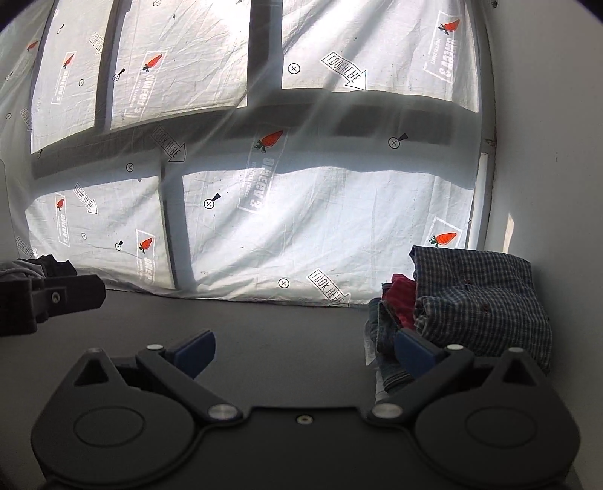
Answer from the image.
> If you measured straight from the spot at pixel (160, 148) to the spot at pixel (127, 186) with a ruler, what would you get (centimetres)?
I get 17.2cm.
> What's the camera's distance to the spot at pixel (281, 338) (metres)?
0.628m or so.
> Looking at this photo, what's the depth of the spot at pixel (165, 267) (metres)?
Depth: 0.796m.
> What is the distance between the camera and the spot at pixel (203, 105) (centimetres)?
About 61.8cm.
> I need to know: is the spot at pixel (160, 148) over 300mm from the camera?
yes
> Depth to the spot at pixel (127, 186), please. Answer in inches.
It's 27.9in away.
